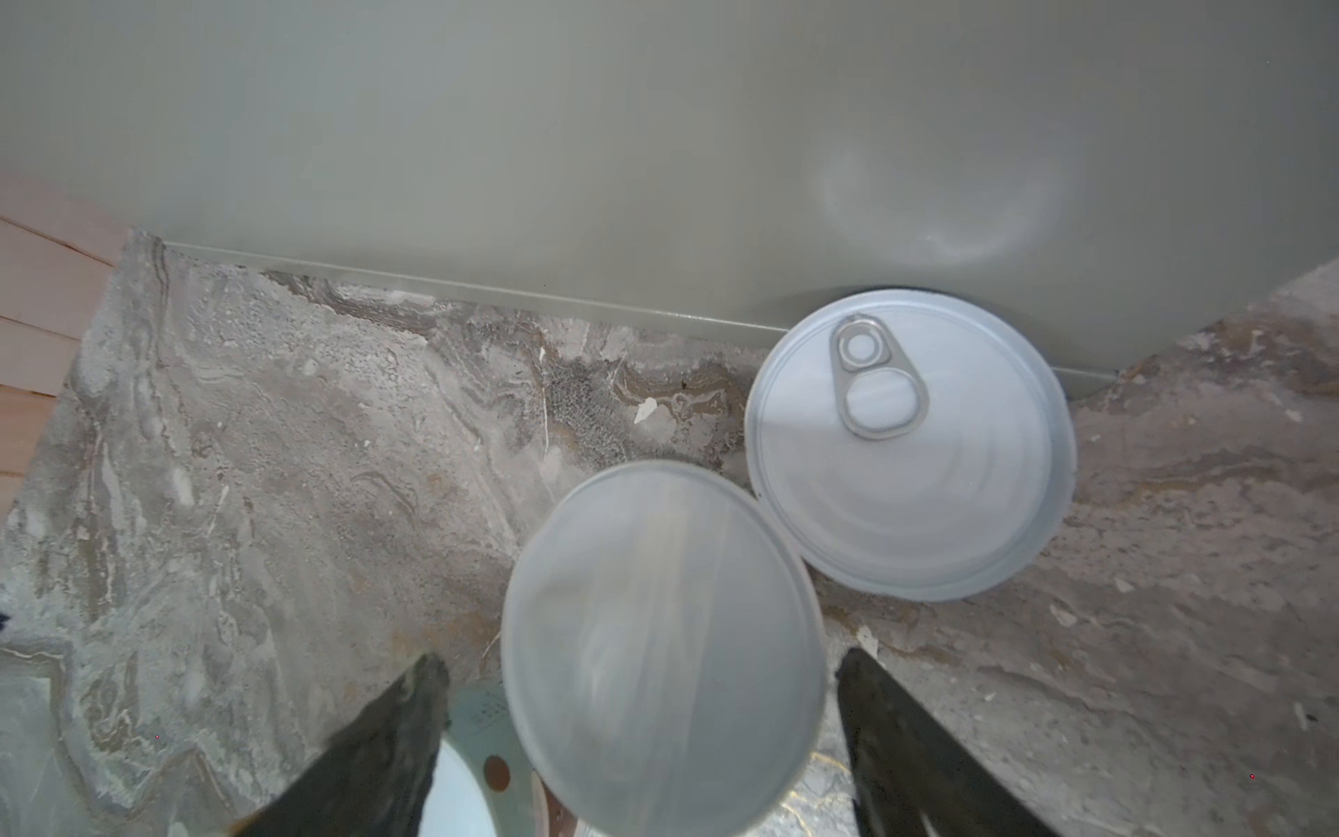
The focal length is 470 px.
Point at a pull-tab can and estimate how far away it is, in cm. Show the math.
Position in the image: (909, 448)
Edges: (910, 290), (910, 600)
Apparent span = 600 - 290 = 310 px
Actual span ~ 7.5 cm
Depth = focal length * actual span / apparent span = 470 * 7.5 / 310 = 11.4 cm
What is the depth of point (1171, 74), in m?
0.064
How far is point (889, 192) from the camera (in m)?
0.099
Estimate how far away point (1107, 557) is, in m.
0.149
